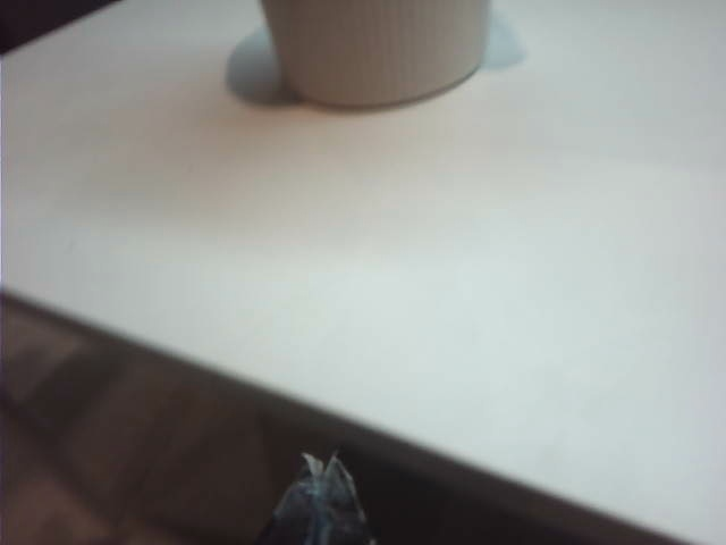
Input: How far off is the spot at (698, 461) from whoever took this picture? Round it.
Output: about 7 in
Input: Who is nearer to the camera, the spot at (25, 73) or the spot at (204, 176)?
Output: the spot at (204, 176)
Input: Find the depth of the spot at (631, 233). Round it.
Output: about 11 in
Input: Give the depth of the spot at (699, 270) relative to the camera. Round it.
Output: about 10 in
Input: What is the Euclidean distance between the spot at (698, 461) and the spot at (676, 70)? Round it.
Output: about 13 in
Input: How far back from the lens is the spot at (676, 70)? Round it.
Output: about 16 in
